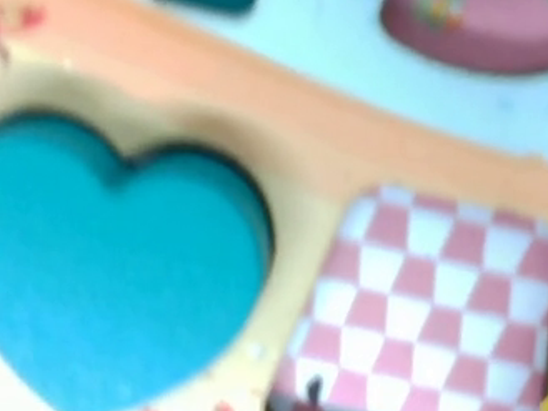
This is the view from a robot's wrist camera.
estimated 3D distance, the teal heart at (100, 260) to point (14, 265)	1cm
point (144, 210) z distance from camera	10cm
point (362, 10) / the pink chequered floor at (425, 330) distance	4cm
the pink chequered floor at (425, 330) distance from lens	11cm
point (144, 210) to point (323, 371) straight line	3cm
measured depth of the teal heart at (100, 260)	10cm
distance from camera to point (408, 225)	11cm
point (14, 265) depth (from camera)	10cm
